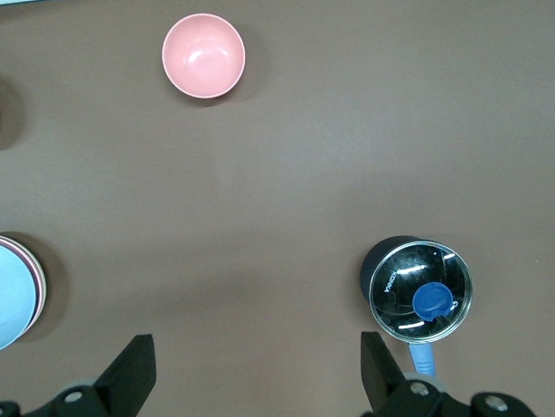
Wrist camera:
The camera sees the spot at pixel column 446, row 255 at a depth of 55.0 cm.
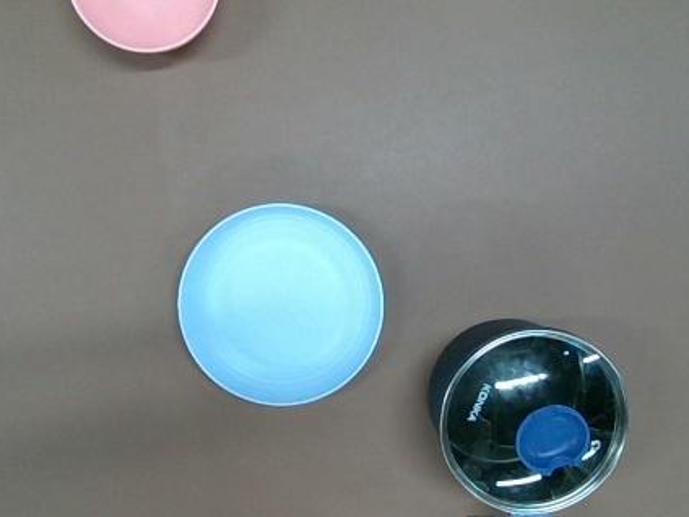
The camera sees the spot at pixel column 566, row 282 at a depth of 63.9 cm.
